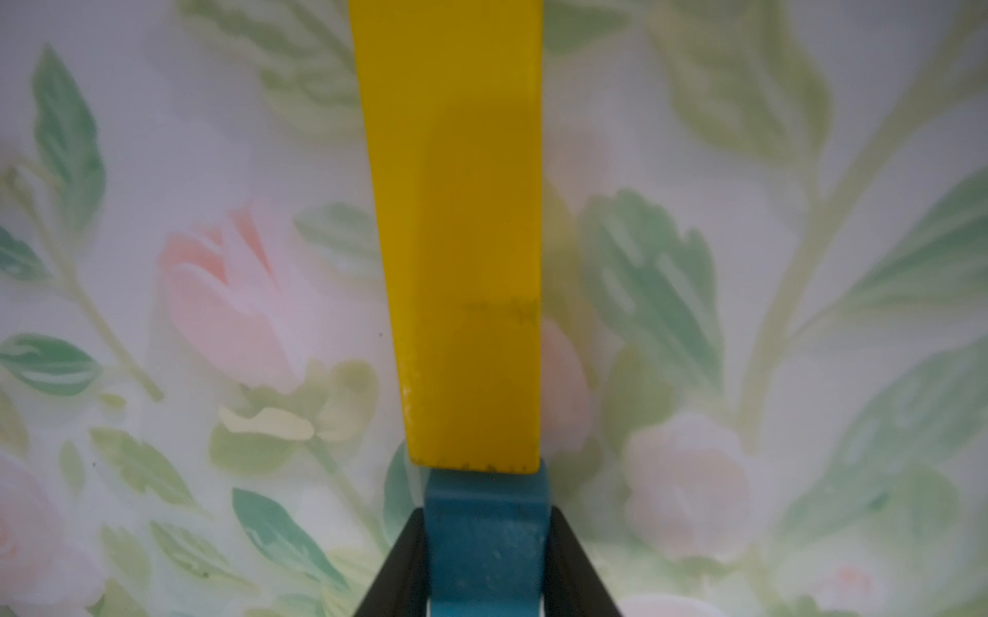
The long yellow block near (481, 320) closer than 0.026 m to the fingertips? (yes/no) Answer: No.
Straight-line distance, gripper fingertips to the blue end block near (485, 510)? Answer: Distance is 0.022 m.
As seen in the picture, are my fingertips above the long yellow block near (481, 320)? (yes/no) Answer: No.
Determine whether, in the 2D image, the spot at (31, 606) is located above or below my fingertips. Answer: In the 2D image, the spot at (31, 606) is below the fingertips.
